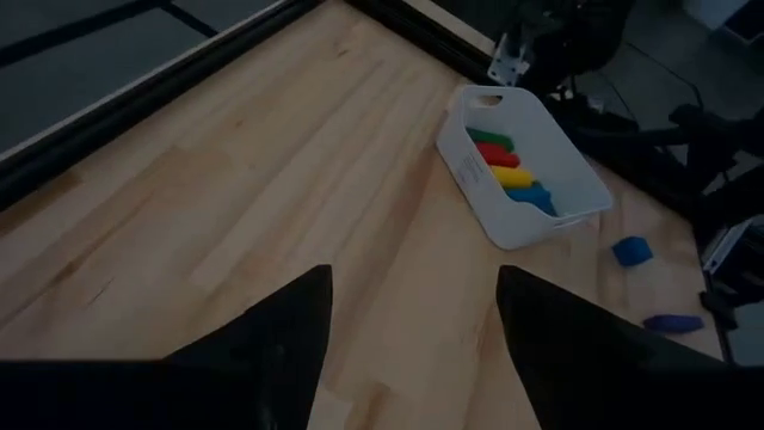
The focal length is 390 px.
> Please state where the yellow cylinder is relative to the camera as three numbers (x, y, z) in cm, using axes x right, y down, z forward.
(16.5, -5.1, 48.5)
